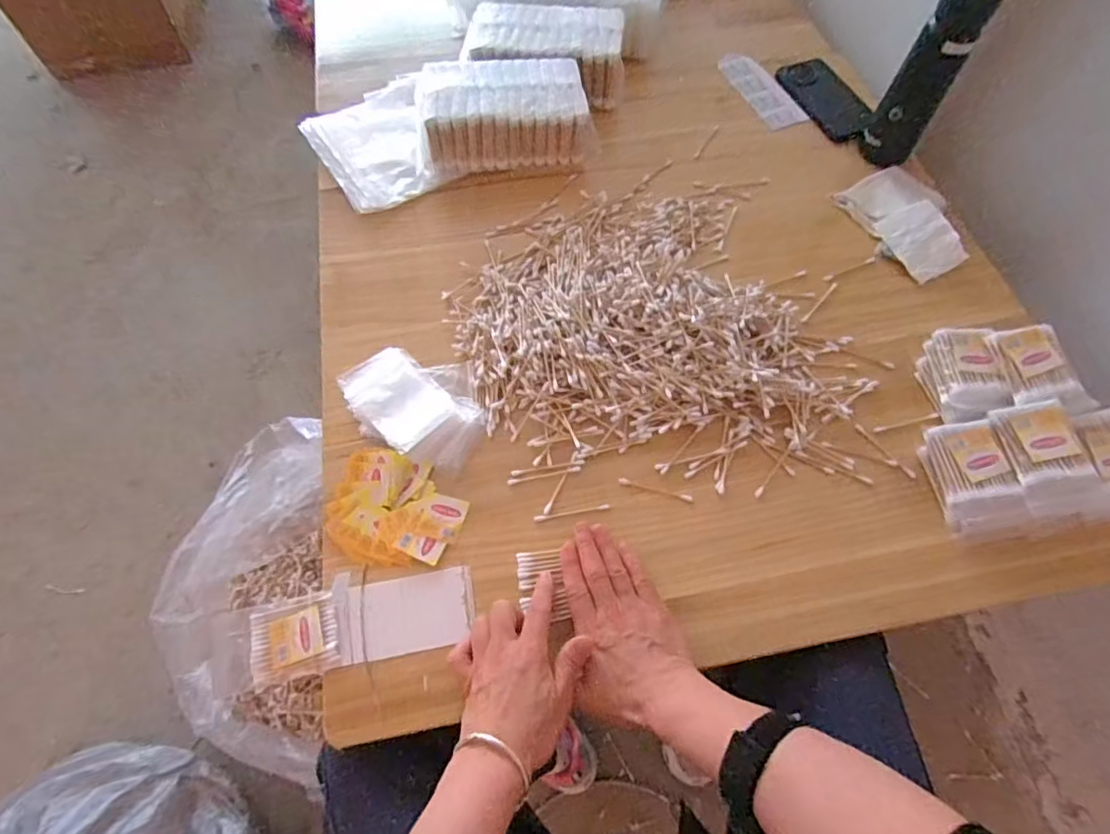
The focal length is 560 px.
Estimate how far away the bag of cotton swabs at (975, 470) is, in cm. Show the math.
Edges: (950, 424), (996, 533)
Real size ≈ 9.8 cm
Apparent size = sqrt((996 - 950)^2 + (533 - 424)^2) = 118 px
Distance from the camera = focal length * real size / apparent size = 560 * 9.8 / 118 = 46.5 cm
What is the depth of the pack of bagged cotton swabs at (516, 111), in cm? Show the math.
Edges: (420, 123), (590, 108)
Real size ≈ 20.4 cm
Apparent size = sqrt((590 - 420)^2 + (123 - 108)^2) = 171 px
Distance from the camera = focal length * real size / apparent size = 560 * 20.4 / 171 = 66.8 cm
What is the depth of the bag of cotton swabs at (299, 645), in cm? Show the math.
Edges: (248, 653), (337, 630)
Real size ≈ 7.3 cm
Apparent size = sqrt((337 - 248)^2 + (653 - 630)^2) = 92 px
Distance from the camera = focal length * real size / apparent size = 560 * 7.3 / 92 = 44.4 cm
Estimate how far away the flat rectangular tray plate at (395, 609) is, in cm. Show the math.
Edges: (336, 620), (474, 605)
Real size ≈ 11.4 cm
Apparent size = sqrt((474 - 336)^2 + (620 - 605)^2) = 139 px
Distance from the camera = focal length * real size / apparent size = 560 * 11.4 / 139 = 45.9 cm
